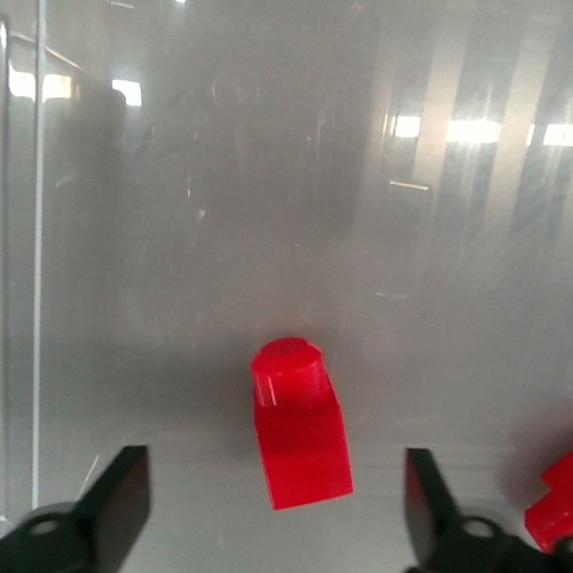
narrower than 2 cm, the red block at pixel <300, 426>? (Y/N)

N

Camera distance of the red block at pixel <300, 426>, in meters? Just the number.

0.184

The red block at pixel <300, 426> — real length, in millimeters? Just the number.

61

